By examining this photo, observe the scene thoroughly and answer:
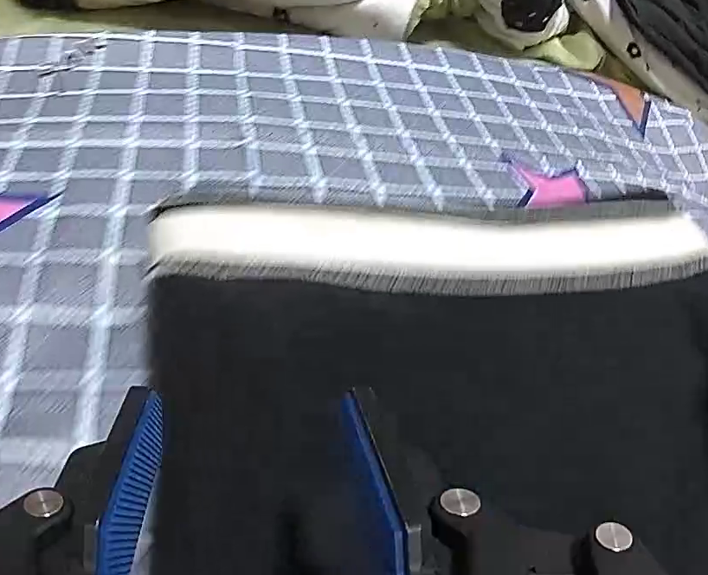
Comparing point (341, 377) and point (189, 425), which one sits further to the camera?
point (341, 377)

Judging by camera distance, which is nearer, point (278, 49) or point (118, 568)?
point (118, 568)

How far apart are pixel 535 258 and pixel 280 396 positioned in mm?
148

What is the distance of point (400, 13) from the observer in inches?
20.59

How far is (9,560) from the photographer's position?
55 millimetres

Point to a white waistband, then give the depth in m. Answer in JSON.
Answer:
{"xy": [433, 237], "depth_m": 0.254}

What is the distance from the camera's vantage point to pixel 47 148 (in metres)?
0.316

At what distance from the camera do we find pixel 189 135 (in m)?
0.358

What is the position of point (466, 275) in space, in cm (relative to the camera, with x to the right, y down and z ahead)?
(5.3, -0.5, 24.8)

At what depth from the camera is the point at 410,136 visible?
42.3 cm

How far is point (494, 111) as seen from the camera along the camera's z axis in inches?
19.23

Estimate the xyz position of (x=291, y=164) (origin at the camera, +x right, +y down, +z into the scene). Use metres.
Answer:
(-0.042, -0.084, 0.358)

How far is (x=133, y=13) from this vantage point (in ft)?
1.693

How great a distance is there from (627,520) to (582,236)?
152mm

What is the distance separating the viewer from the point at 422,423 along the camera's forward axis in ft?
0.653

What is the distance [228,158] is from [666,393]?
0.303 metres

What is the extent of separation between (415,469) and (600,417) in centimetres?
16.3

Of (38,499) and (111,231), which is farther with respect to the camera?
(111,231)

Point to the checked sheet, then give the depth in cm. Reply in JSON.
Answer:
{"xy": [173, 116], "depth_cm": 37.1}
